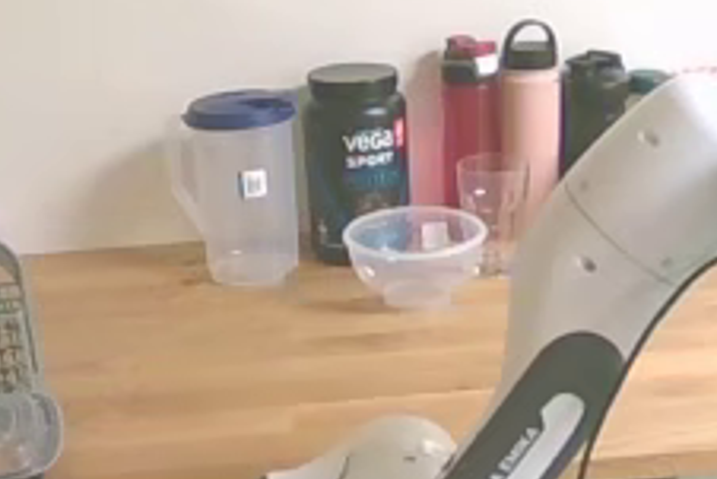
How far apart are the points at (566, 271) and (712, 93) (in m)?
0.135
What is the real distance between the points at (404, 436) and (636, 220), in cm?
24.9
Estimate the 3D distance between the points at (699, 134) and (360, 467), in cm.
33.3
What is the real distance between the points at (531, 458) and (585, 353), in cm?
7.4
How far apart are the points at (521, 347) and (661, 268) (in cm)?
9.7
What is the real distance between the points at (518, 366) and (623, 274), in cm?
8.5
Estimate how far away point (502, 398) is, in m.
0.780
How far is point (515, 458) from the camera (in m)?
0.775
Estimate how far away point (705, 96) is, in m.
0.737
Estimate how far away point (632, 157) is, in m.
0.750
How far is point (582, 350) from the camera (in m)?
0.760
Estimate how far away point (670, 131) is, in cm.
73.8
